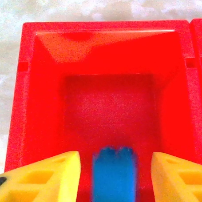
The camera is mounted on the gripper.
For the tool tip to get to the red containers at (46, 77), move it 5.7 centimetres left, 2.3 centimetres up and 6.6 centimetres forward.
